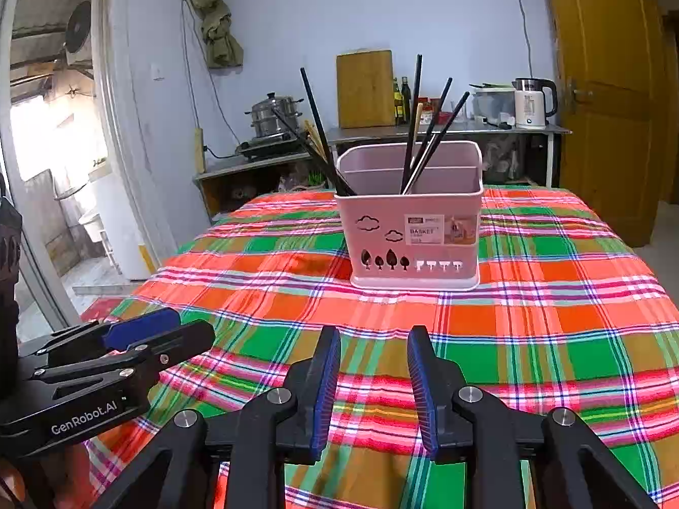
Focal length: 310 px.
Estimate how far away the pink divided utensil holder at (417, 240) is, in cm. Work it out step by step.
Physical span ≈ 13.9 cm
Opposite edges: (339, 213), (479, 216)
Span in pixels = √((479 - 339)² + (216 - 213)²) = 140 px
Distance from the camera = focal length × physical span / span in pixels = 310 × 13.9 / 140 = 30.8 cm
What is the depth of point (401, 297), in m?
0.325
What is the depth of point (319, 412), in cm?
7.4
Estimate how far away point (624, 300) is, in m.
0.246
